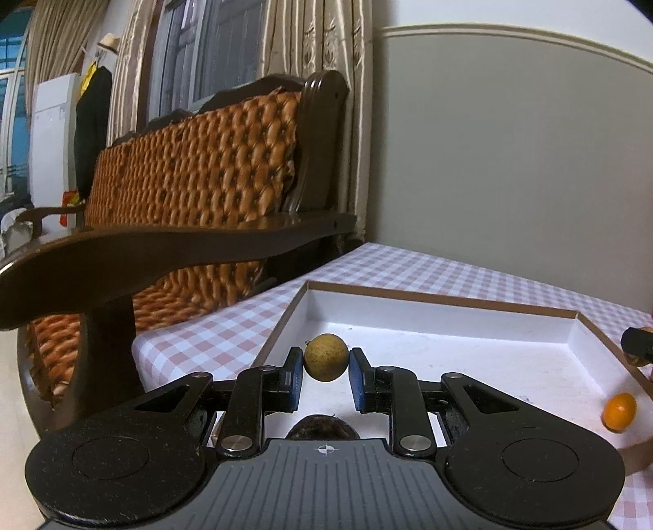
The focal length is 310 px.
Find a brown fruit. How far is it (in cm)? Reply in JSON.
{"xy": [327, 354], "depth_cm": 14.0}
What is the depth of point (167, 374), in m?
0.229
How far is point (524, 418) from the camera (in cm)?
6.2
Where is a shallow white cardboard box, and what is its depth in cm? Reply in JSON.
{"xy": [547, 357], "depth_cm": 25.9}
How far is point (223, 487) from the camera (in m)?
0.046
